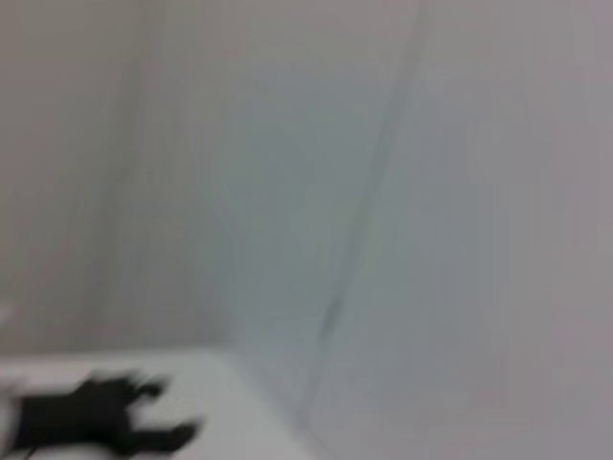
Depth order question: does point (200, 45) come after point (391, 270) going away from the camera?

yes

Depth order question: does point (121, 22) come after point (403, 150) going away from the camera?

yes

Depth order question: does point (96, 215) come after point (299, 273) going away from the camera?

yes

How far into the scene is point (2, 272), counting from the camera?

Roughly 91.0 cm.

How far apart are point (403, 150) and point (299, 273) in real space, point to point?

Estimated: 20.2 cm.

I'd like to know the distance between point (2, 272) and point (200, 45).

46.7 cm or so.

